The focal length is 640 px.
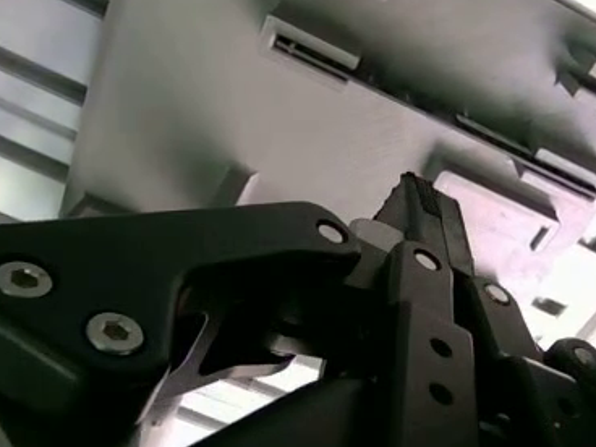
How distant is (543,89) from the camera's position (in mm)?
247

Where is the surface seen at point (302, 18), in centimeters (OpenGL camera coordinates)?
(0.2, 7.7, -24.9)

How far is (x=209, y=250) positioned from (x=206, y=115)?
0.18 metres

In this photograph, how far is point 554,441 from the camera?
82 mm

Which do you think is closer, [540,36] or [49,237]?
[49,237]

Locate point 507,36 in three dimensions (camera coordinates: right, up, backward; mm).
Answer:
(80, 71, -240)

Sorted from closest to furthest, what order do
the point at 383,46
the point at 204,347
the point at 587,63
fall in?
1. the point at 204,347
2. the point at 587,63
3. the point at 383,46

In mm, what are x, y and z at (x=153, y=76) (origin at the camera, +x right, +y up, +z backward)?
(-58, 59, -270)

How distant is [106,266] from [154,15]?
0.628 feet

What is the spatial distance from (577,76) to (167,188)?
0.18 metres

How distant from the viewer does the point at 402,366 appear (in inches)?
3.39

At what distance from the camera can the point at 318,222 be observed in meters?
0.12

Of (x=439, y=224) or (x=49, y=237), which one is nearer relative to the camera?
(x=49, y=237)

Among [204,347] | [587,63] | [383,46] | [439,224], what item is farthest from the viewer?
[383,46]

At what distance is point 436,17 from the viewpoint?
24.1 centimetres

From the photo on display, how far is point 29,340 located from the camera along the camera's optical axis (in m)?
0.07

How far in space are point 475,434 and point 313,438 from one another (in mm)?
21

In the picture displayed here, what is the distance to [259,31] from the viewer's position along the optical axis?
25.4 cm

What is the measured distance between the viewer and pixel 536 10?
23.4 centimetres

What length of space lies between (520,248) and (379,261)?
0.17 meters

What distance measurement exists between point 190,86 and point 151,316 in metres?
0.20

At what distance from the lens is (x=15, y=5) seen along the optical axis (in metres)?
0.27
